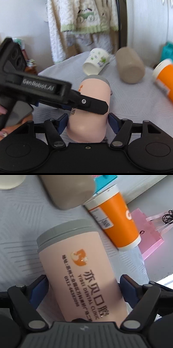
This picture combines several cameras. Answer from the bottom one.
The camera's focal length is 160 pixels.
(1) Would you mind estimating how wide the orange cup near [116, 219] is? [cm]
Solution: 7.1 cm
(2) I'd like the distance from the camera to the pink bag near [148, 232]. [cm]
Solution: The pink bag near [148, 232] sits about 92.5 cm away.
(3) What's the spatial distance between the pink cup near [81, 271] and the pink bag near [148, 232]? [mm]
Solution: My estimate is 898 mm.
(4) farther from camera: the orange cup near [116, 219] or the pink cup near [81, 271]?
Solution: The orange cup is further away.
